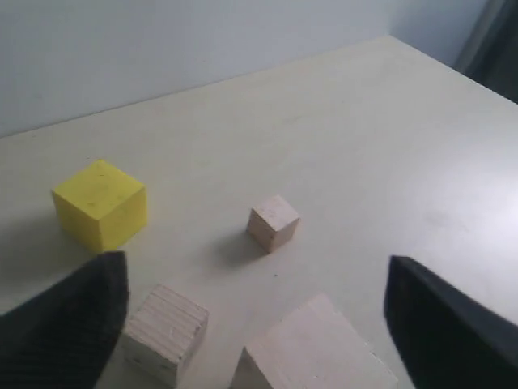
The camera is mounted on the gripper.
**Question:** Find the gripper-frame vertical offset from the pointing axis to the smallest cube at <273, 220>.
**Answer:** Move the gripper 11.9 cm down.

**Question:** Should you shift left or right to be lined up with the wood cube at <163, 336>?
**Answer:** That's left.

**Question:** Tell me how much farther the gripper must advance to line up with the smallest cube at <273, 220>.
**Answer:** 27.6 cm along the approach axis.

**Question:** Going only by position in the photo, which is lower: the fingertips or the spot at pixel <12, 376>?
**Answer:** The spot at pixel <12, 376> is lower in the photo.

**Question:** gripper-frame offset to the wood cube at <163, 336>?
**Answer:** It's 7.3 cm left, 14.7 cm down and 14.0 cm forward in the gripper's frame.

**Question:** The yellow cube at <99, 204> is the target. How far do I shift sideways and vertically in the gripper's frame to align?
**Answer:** Move 14.6 cm left and 8.1 cm down.

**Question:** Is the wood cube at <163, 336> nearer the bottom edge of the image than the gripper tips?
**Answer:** Yes.

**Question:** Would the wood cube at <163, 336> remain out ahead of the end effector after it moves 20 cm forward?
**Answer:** No

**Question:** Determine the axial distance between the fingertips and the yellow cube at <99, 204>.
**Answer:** About 23.4 cm, forward only.

